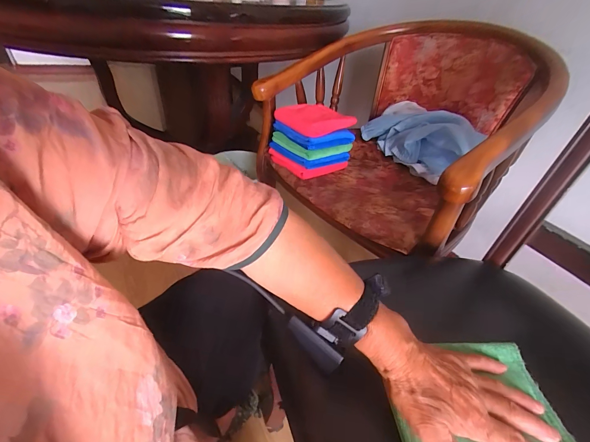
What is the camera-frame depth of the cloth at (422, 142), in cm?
86.7
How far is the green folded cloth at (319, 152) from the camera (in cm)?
83.0
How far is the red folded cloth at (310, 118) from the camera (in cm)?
80.8
